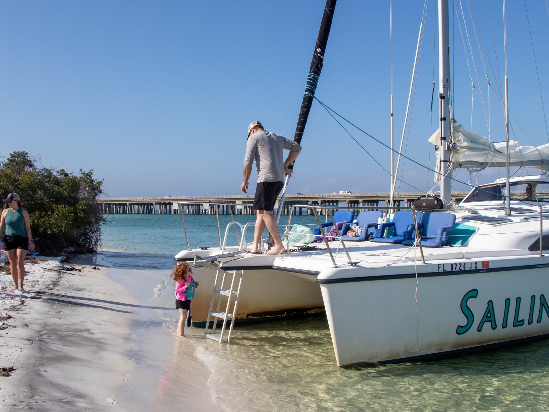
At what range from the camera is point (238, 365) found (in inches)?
197

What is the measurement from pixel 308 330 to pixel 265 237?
1464 mm

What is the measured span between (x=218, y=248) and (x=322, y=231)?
2755 mm

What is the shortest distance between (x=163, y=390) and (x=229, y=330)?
72.2 inches

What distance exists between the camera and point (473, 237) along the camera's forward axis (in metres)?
6.46

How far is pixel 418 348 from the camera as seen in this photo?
5027 millimetres

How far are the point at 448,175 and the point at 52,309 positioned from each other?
21.6ft

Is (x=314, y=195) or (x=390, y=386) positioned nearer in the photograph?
(x=390, y=386)

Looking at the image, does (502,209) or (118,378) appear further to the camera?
(502,209)

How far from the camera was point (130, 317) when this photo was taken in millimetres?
6624

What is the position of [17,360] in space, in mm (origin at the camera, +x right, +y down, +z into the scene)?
(-2167, 1306, 3899)

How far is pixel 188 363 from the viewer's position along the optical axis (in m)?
4.88

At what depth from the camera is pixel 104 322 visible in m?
5.99

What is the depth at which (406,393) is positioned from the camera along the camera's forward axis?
4418mm

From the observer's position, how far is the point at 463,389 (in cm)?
460

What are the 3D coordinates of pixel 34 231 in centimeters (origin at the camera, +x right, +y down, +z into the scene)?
(-656, 69, 1268)

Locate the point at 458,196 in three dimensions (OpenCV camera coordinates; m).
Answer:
(11.50, -0.62, 30.38)

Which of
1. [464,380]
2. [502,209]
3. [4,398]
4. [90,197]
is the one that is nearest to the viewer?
[4,398]

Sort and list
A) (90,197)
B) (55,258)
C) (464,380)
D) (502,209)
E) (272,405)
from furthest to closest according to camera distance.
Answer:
(90,197) → (55,258) → (502,209) → (464,380) → (272,405)

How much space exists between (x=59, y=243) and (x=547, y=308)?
13.0 m

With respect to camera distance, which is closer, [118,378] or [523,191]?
[118,378]

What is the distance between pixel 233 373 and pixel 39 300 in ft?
11.0

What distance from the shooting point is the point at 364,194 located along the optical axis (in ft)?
131
